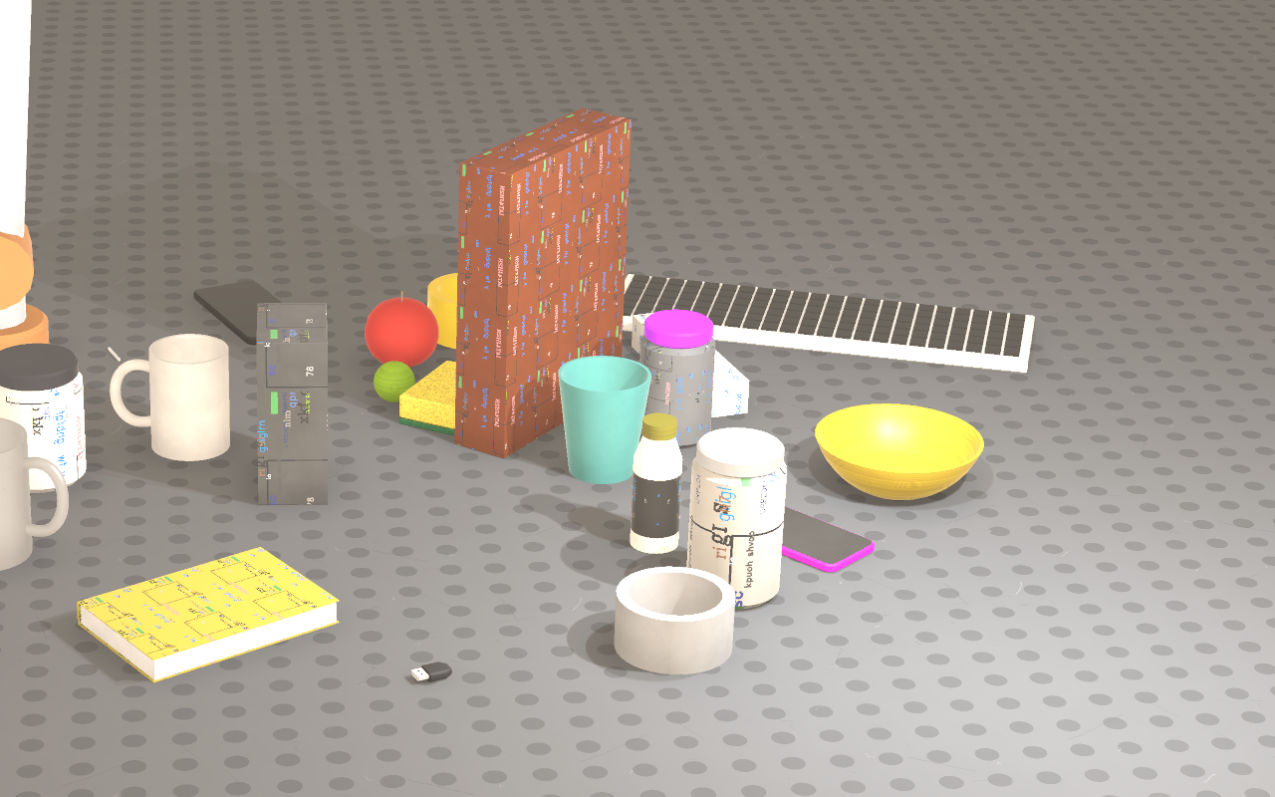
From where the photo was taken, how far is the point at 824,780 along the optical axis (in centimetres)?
219.3

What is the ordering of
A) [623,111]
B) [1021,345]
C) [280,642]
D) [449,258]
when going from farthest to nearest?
[623,111]
[449,258]
[1021,345]
[280,642]

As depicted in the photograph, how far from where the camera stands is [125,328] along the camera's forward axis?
2.952m

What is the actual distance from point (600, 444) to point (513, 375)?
0.110 metres

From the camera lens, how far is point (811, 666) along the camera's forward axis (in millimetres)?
2355

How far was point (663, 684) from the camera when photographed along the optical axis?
7.607ft

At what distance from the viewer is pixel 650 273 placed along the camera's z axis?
3.153 meters

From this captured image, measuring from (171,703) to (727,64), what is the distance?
181.7cm

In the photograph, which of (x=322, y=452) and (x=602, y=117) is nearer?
(x=322, y=452)

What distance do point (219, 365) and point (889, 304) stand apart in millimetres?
762

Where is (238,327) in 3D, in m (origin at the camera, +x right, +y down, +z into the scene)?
(-0.403, -0.072, 2.945)

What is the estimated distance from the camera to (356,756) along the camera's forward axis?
2.198m

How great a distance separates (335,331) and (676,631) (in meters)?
0.774

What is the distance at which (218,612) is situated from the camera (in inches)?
92.78

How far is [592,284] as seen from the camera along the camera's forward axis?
2.761 meters

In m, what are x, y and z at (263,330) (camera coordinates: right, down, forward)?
(-0.328, -0.060, 2.553)

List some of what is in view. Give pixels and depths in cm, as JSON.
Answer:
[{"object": "book", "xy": [207, 614], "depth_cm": 235.3}, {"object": "plug", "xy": [432, 671], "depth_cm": 230.5}]

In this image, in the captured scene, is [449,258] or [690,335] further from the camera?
[449,258]
